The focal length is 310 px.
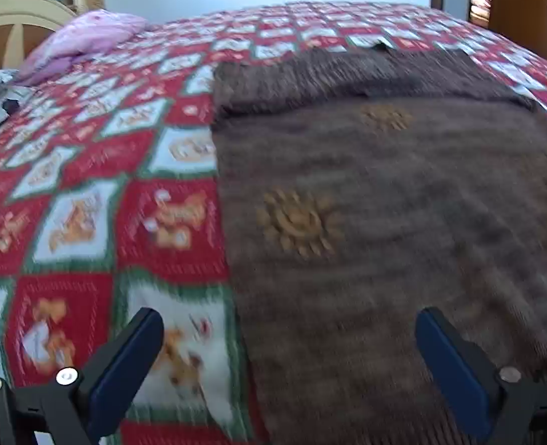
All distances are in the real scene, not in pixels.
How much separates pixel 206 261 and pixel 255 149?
0.108 m

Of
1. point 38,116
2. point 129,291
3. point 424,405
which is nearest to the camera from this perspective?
point 424,405

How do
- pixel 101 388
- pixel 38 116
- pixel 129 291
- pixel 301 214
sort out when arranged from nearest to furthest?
pixel 101 388
pixel 129 291
pixel 301 214
pixel 38 116

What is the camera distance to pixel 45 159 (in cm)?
29.6

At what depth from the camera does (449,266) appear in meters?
0.164

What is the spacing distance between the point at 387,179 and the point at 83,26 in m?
1.368

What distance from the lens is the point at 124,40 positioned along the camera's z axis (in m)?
0.973

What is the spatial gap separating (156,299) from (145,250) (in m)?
0.041

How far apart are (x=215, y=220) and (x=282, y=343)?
0.317 ft

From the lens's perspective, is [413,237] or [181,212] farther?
[181,212]

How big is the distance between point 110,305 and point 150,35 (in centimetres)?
116.9

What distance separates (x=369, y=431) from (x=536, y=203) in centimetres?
21.3

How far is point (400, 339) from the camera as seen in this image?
142 mm

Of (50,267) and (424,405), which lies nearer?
(424,405)

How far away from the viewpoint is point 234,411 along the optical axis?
0.415ft

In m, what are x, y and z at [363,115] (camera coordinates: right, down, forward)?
(0.085, -0.101, 0.269)

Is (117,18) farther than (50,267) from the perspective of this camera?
Yes

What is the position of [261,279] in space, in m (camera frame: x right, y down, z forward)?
(-0.007, 0.032, 0.173)

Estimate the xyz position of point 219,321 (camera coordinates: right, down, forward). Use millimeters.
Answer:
(-30, 55, 162)

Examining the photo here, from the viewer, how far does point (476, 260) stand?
6.31 inches

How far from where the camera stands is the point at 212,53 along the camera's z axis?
21.34 inches

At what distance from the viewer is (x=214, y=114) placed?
0.291 meters

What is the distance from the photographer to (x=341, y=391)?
5.14 inches
